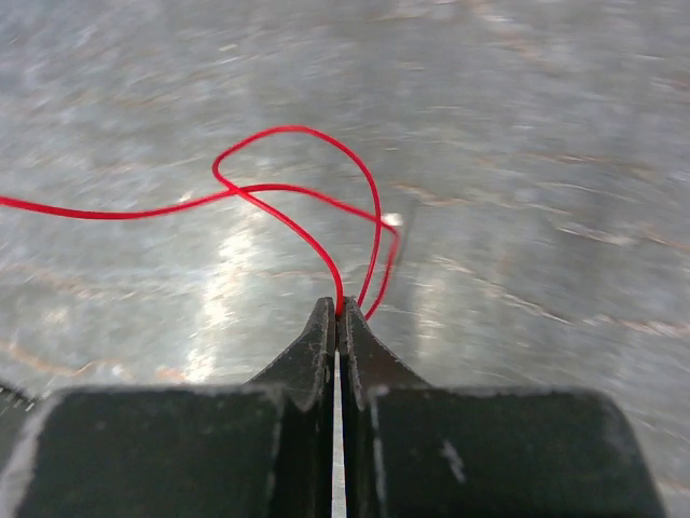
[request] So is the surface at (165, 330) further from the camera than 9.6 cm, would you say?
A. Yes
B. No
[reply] A. Yes
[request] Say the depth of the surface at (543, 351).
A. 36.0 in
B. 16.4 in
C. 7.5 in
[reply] C. 7.5 in
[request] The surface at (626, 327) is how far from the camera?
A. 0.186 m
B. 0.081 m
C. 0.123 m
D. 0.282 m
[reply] A. 0.186 m
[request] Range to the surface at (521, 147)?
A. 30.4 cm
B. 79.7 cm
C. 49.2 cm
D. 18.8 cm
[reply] D. 18.8 cm
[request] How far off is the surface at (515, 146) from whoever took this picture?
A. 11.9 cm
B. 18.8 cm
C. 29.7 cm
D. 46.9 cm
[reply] B. 18.8 cm
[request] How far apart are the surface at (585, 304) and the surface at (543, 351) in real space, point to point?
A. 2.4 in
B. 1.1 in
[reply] B. 1.1 in
